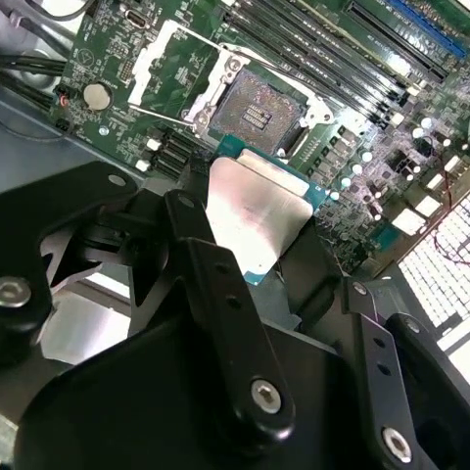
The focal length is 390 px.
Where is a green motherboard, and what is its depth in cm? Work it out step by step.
Location: (360, 92)
Endpoints: (77, 136), (466, 136)
Size in pixels = 466 − 77 = 389 px
Physical size ≈ 31.2 cm
Distance from the camera = focal length × physical size / size in pixels = 390 × 31.2 / 389 = 31.3 cm
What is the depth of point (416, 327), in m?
0.11
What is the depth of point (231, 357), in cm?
6.5
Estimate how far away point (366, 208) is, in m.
0.34
